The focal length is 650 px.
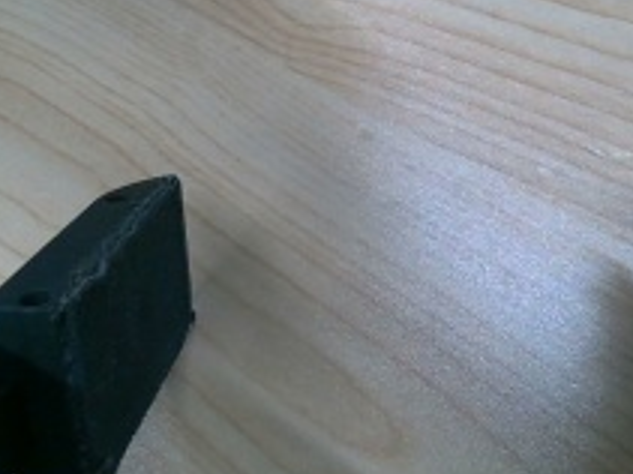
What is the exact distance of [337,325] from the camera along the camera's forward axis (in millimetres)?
103

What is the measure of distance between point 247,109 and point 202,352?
4.5 centimetres

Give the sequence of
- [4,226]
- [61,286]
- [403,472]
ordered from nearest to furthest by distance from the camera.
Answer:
[61,286], [403,472], [4,226]

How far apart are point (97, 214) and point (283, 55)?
0.06 m

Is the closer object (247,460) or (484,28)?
(247,460)

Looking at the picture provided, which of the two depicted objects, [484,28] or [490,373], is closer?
[490,373]

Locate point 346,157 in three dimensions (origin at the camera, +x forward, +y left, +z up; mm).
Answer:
(115, -6, 14)

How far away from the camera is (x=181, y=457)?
3.81 inches

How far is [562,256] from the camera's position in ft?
0.34

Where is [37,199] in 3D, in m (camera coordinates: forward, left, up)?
(0.116, 0.048, 0.007)

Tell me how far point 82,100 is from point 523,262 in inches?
3.35

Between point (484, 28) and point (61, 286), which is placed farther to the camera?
point (484, 28)

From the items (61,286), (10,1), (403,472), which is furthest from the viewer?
(10,1)

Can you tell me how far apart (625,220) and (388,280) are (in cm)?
4.2

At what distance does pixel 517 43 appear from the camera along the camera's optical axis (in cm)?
12.3

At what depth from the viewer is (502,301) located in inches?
4.03

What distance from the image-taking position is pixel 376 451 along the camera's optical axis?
95mm

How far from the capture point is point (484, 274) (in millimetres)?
105

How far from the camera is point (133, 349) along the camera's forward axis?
7.6 centimetres

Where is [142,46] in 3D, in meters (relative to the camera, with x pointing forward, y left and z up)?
(0.129, 0.034, 0.037)

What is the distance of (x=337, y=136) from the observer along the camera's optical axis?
0.12m

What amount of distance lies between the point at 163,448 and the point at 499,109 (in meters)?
0.08

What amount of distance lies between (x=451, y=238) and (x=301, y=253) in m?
0.03
